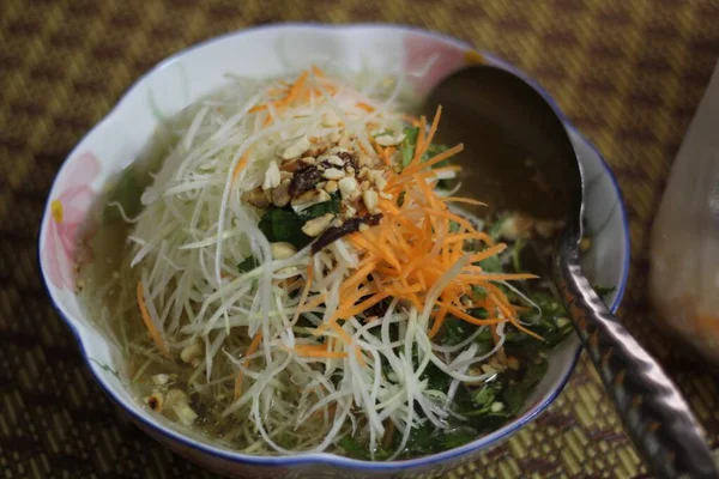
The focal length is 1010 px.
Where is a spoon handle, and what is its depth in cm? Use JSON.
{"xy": [632, 377], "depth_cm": 26.3}
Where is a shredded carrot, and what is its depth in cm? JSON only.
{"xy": [151, 322], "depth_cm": 31.8}
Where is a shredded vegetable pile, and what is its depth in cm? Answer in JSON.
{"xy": [321, 278], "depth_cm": 29.6}
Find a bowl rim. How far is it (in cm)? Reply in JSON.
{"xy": [334, 458], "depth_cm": 27.2}
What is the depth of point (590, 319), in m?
0.289
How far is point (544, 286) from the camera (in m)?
0.338
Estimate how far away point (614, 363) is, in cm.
27.1
